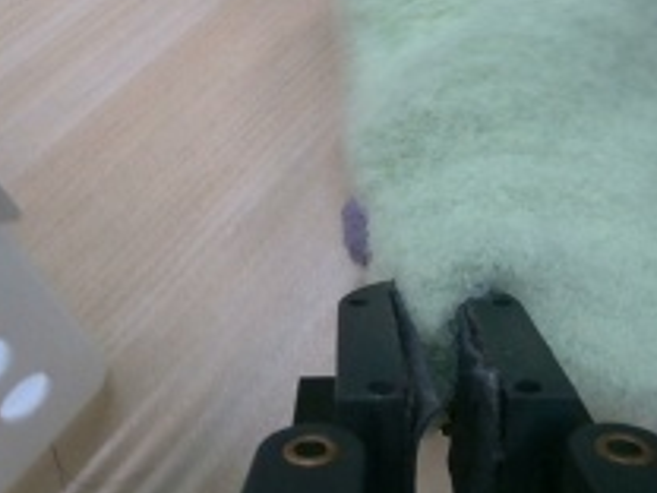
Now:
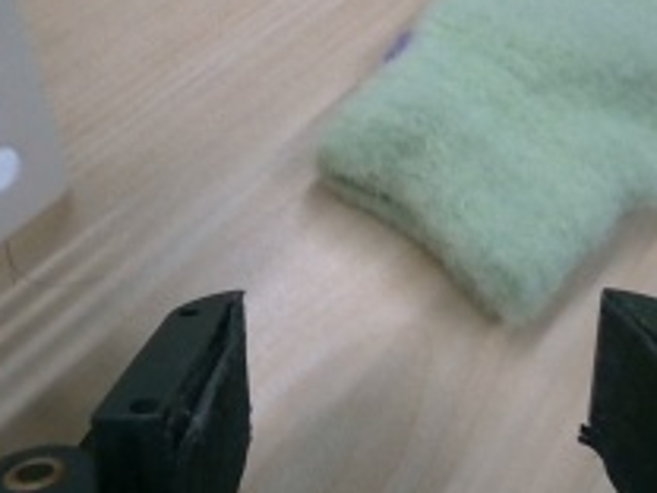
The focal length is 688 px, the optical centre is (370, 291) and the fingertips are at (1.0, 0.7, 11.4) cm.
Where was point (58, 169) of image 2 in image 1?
[93, 358]
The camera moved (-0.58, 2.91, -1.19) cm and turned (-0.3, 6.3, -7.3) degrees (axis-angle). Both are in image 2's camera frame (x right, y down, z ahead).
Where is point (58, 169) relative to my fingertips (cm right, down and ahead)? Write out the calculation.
Match in image 1: (93, 358)
Lens distortion: small
With the camera's turn undone = (93, 358) rotated by (0.3, -6.3, 7.3) degrees = (-6, 315)
Shift in y = 315 - 169 = 146 px
Pixels from centre = 315 - 291 = 24 px
Depth = (focal length × move down - pixels from centre × move ahead) / shift = (688 × 2.91 - 24 × (-1.19)) / 146 = (2002.08 - (-28.56)) / 146 = 2030.64 / 146 = 13.9 cm
Right of the camera = (x - centre x) × depth / focal length = (58 - 370) × 13.9 / 688 = -6.3 cm
Down from the camera = (y - centre y) × depth / focal length = (169 - 291) × 13.9 / 688 = -2.5 cm
Offset = (right, down, depth) - fingertips = (-6.3, -2.5, 13.9) - (1.0, 0.7, 11.4) = (-7.3, -3.2, 2.5) cm
Between the fingers? no
